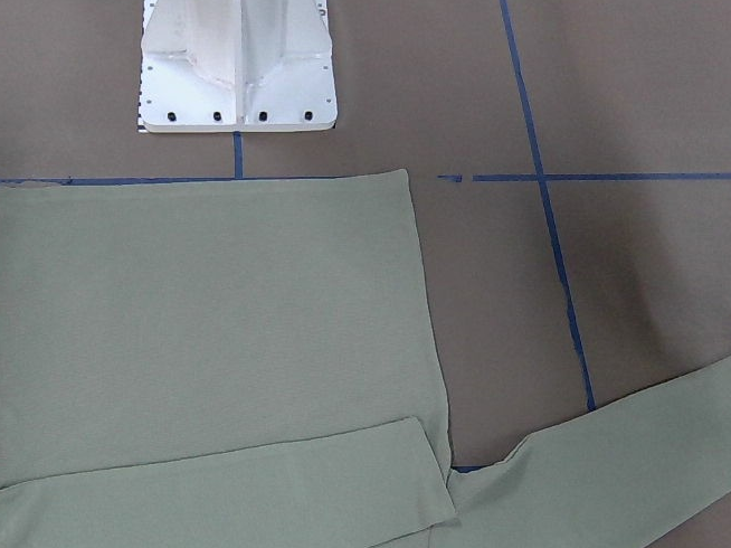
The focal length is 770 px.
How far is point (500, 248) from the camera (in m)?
0.97
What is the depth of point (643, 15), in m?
1.16
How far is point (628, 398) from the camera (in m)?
0.89
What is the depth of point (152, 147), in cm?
101.6
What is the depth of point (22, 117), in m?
1.02
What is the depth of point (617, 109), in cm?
107.9
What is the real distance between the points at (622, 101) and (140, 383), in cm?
77.8
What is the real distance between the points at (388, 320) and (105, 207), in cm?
38.2
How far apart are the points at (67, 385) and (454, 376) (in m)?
0.44
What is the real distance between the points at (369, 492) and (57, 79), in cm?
71.0
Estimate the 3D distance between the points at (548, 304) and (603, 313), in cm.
6.7
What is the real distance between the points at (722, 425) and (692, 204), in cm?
31.6
